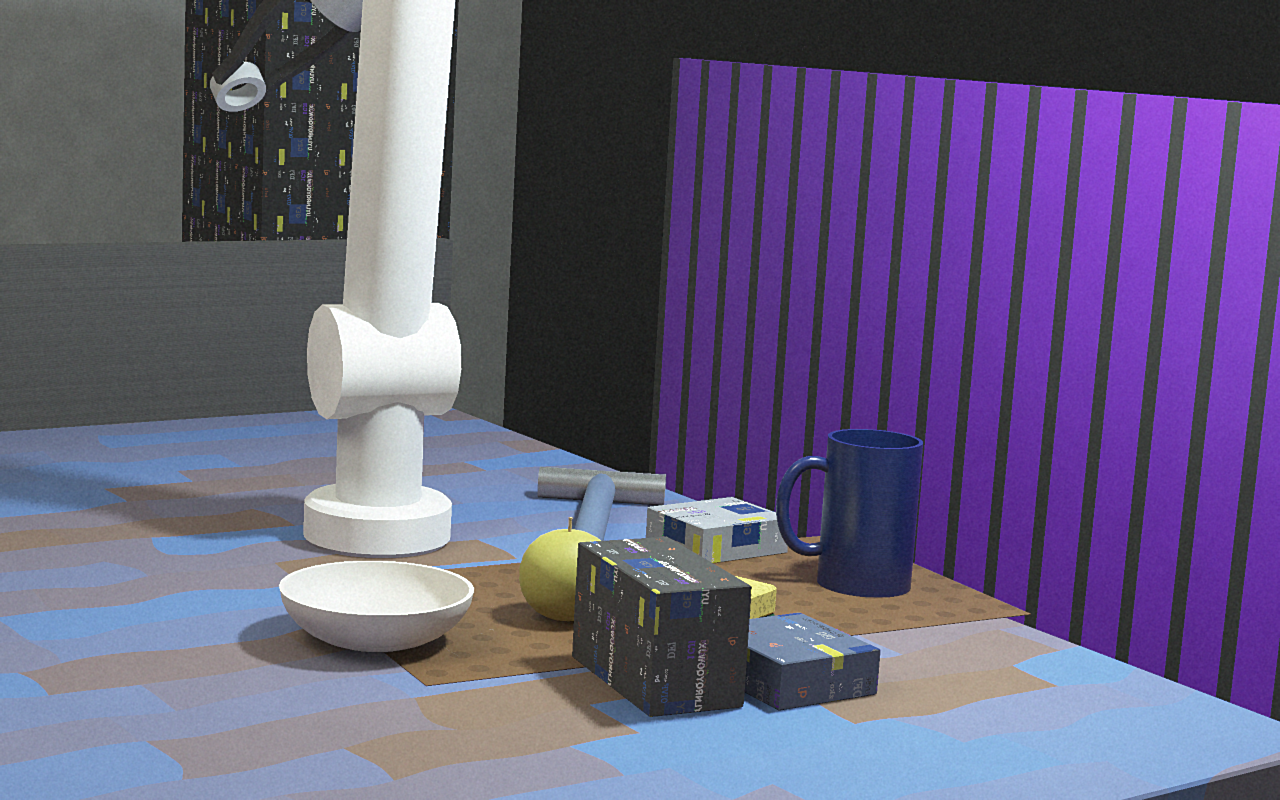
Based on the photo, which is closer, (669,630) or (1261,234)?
(669,630)

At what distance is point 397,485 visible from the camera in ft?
5.029

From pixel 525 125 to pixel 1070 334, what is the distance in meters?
4.162

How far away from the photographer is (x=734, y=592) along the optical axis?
120.9cm

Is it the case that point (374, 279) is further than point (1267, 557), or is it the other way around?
point (1267, 557)

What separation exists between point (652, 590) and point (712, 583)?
0.042m

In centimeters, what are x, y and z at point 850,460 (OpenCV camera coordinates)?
(15.6, 4.5, 147.4)

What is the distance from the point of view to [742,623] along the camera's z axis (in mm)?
1216

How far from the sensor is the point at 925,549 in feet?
6.439

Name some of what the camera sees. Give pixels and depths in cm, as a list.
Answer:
- hammer (600, 492): 166.0 cm
- box (661, 625): 119.2 cm

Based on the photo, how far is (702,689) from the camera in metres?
1.213

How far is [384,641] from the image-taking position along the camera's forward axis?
126.6 centimetres

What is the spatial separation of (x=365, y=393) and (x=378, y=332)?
47 mm

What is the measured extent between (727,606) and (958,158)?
0.810m

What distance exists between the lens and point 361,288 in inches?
59.01

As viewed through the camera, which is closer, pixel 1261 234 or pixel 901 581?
pixel 901 581

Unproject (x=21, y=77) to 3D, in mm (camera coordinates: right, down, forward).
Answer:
(-1414, -737, 4560)

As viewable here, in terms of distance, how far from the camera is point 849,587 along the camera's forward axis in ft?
4.884
